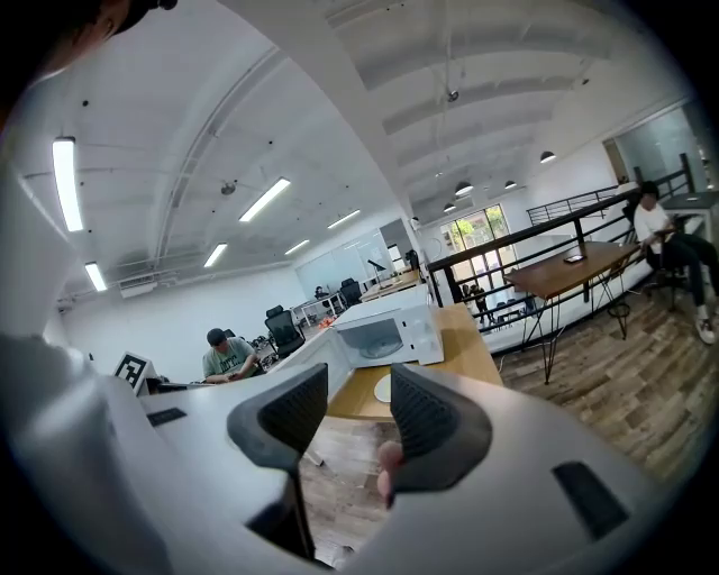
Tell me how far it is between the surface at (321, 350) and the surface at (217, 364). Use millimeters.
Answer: approx. 1674 mm
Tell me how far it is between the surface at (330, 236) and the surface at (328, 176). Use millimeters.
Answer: approx. 2594 mm
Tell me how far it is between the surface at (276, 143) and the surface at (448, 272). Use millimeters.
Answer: approx. 3128 mm
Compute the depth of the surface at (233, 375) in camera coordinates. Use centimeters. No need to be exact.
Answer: approx. 134 cm
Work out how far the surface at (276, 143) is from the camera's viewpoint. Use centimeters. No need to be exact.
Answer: approx. 210 cm
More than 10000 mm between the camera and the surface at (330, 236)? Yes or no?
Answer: no
